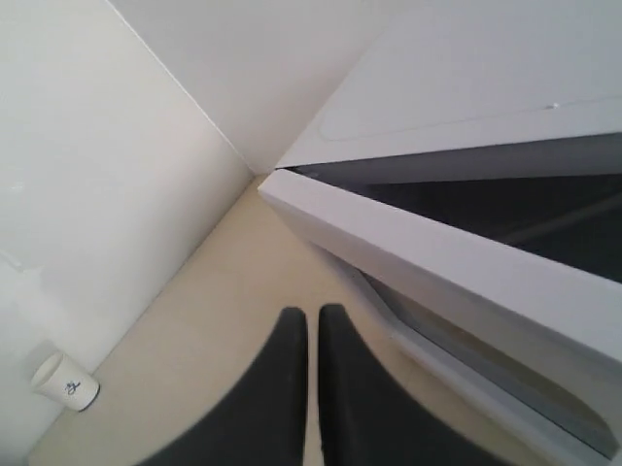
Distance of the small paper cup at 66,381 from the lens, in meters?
The depth is 0.770 m.
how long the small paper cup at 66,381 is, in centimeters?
Roughly 10.3 cm at its longest.
